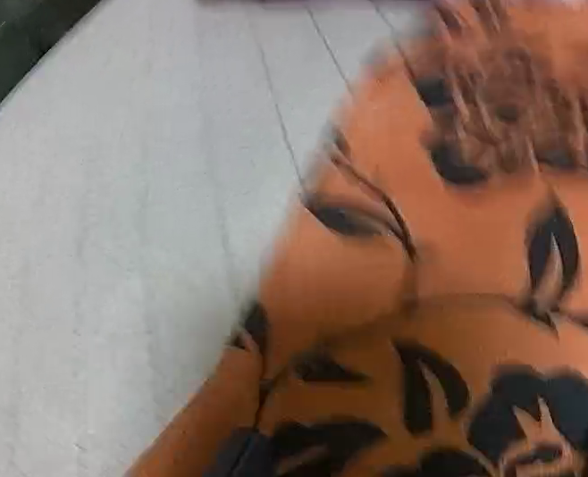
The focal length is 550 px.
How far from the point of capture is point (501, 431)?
93 mm

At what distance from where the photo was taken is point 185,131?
0.774 ft

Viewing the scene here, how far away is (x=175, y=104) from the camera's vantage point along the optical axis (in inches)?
10.09

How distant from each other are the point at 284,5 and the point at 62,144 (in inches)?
5.64

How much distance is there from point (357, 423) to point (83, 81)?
11.97 inches

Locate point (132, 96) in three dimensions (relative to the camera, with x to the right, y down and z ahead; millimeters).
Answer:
(-90, -76, 280)

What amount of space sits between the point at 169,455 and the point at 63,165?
7.77 inches

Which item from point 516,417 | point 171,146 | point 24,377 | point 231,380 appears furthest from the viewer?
point 171,146

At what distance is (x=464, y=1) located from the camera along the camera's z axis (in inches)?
7.48

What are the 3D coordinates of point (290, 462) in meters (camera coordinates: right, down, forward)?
(-0.002, 0.045, 0.104)

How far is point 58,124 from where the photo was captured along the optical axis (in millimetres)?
301

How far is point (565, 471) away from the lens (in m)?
0.085

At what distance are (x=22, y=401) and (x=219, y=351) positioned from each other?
0.271ft

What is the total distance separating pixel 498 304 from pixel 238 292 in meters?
0.083

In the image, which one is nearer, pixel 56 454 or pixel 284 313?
pixel 284 313

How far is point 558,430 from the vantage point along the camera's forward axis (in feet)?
0.294

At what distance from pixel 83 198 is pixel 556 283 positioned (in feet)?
0.660

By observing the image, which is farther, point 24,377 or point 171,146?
point 171,146

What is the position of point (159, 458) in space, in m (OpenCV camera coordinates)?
(-0.031, 0.046, 0.109)

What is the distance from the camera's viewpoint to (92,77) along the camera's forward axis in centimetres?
32.6

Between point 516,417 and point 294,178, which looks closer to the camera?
point 516,417

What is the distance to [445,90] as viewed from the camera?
157 mm

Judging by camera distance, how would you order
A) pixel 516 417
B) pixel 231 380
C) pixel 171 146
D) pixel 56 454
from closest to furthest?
pixel 516 417, pixel 231 380, pixel 56 454, pixel 171 146
